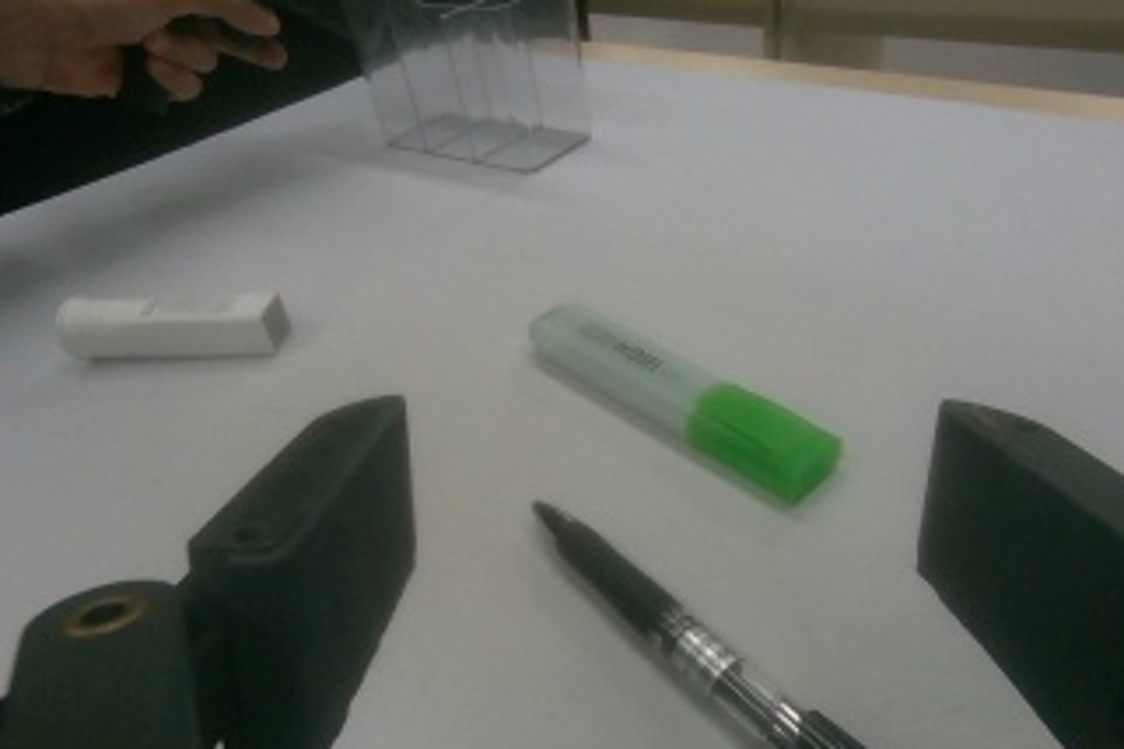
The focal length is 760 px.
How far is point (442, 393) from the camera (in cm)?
27.6
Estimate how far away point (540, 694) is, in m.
0.181
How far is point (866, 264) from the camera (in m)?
0.309
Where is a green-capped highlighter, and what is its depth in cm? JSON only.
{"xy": [730, 421], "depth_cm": 22.5}
